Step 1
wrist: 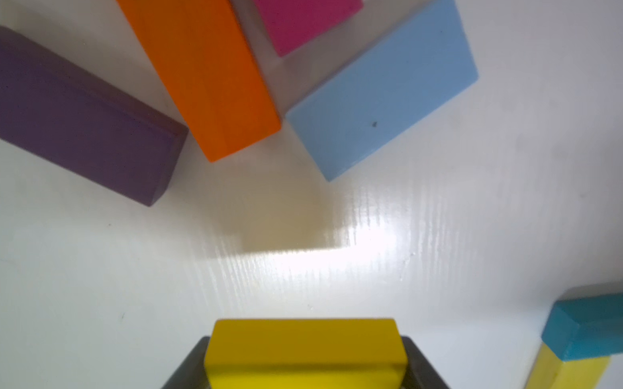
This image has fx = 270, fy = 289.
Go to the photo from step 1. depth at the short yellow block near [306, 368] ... 75 mm
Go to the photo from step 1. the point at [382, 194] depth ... 117 mm
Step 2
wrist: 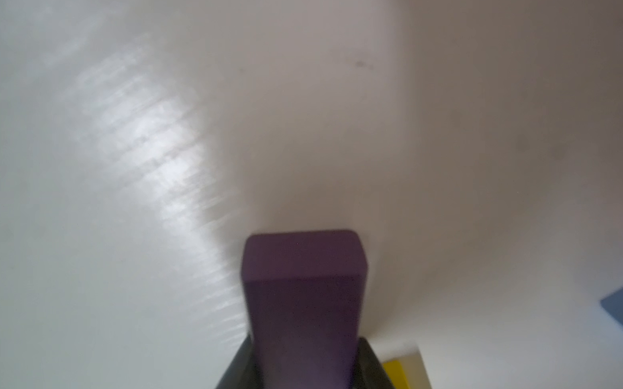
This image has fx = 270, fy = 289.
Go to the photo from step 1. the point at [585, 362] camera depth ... 156 mm
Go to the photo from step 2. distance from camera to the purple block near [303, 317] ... 67 mm
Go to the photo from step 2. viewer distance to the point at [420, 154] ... 64 mm
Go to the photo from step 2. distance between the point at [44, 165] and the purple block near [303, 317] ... 66 mm
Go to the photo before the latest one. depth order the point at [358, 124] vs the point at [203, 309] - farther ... the point at [203, 309]
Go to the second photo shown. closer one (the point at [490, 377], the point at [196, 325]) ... the point at [196, 325]
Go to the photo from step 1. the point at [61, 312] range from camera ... 126 mm
